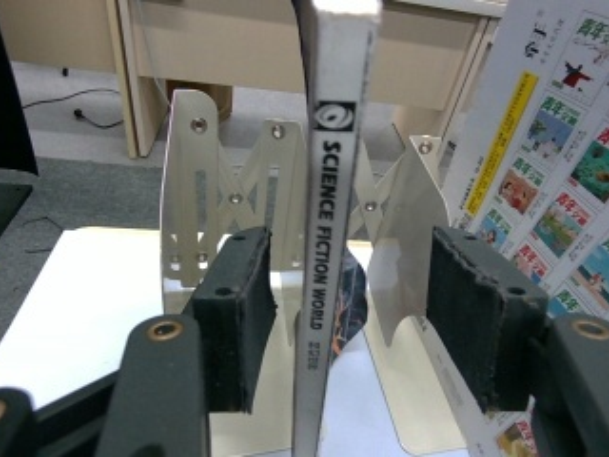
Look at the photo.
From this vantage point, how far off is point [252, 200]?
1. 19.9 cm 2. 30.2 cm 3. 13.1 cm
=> 2
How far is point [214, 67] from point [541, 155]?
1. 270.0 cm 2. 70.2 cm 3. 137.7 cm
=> 3
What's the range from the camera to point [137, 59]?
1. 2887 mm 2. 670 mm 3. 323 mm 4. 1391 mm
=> 4
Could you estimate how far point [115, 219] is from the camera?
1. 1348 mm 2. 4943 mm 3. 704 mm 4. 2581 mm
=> 1
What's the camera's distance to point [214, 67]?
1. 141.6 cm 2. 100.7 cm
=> 1
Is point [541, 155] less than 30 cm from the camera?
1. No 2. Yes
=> 2
